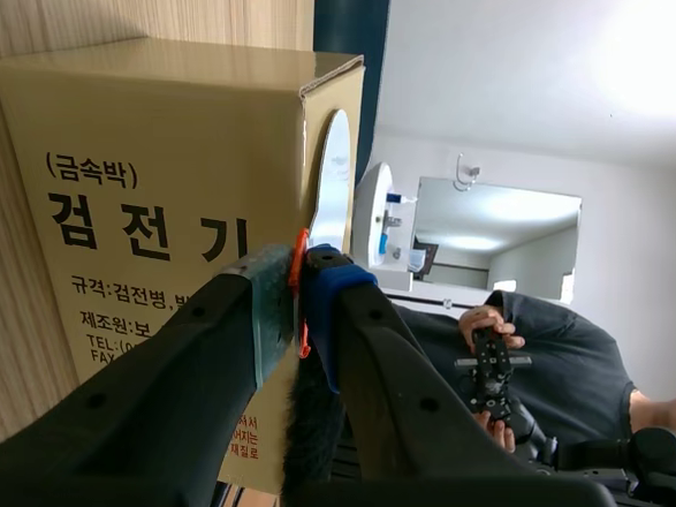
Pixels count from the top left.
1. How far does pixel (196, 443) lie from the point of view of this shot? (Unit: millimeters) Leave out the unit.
79
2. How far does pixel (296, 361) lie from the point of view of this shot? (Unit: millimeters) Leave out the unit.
166
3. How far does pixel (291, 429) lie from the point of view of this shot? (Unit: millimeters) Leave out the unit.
177
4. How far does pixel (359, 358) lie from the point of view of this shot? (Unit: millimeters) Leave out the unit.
84
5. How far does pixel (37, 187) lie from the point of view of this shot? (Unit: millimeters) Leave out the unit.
157
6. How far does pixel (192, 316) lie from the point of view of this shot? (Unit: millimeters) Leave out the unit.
87
